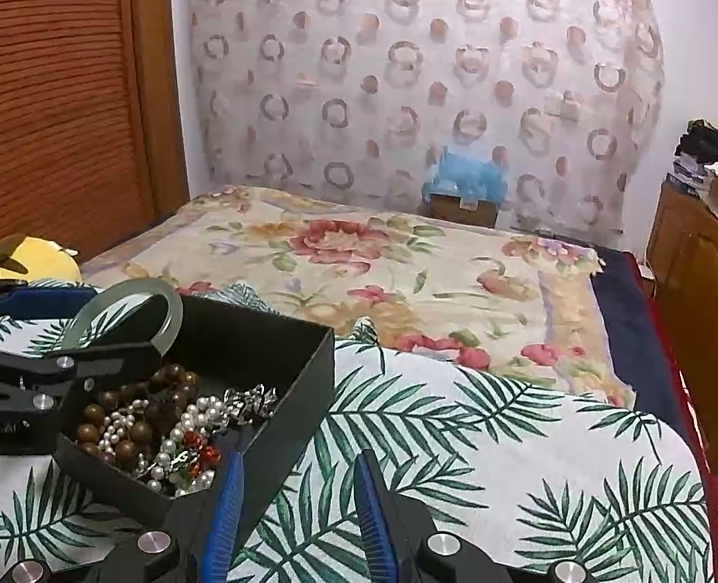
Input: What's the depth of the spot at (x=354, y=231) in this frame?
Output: Approx. 1.258 meters
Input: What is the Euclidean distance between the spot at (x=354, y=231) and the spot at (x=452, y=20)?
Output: Approx. 1.225 meters
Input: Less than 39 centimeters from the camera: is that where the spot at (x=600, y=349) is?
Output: No
